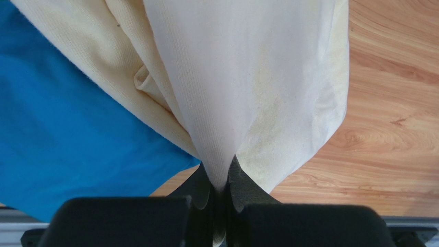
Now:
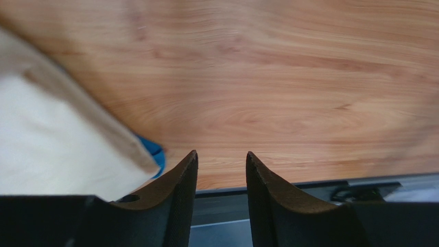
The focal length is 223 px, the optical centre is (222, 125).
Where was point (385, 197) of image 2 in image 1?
[422, 246]
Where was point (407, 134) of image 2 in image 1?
out of view
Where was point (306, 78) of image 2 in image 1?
[371, 81]
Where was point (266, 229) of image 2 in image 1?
on the gripper
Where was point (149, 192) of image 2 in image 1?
on the gripper
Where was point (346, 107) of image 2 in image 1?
[401, 123]
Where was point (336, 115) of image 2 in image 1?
[390, 131]
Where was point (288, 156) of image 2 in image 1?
[334, 178]
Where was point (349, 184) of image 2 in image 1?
[386, 223]
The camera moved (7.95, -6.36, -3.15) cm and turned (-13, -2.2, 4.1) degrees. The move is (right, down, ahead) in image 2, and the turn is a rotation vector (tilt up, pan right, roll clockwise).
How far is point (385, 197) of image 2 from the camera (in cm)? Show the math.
Same point in image 1: (422, 246)
Lens distortion: small
Corrected for the turn = (422, 246) rotated by (13, 2.2, -4.1) degrees = (426, 176)
Parallax in x = 426 − 385 = 41 px
Pixels from centre = 426 − 222 = 204 px
Depth = (focal length × move right − pixels from centre × move ahead) ÷ parallax = (223 × 7.95 − 204 × (-3.15)) ÷ 41 = (1772.85 − (-642.6)) ÷ 41 = 2415.45 ÷ 41 = 58.9 cm
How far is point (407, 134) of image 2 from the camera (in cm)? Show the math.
Same point in image 1: out of view, so can't triangulate
Depth by eye ≈ 41.1 cm
